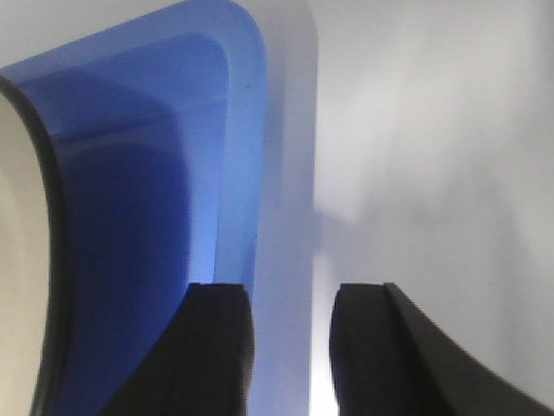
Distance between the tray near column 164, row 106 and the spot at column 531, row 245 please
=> ~15.1cm
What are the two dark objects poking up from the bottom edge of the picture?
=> They are the two fingers of the gripper.
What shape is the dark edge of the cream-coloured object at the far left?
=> A smooth curve
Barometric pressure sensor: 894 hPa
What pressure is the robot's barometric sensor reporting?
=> The barometric sensor is reporting 894 hPa.
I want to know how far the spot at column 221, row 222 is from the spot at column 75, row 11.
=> ~20.3cm
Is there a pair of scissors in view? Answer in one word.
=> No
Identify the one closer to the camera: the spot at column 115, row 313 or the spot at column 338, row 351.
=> the spot at column 338, row 351
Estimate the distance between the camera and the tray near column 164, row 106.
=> ~22.2cm
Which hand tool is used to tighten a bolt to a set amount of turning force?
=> A torque wrench
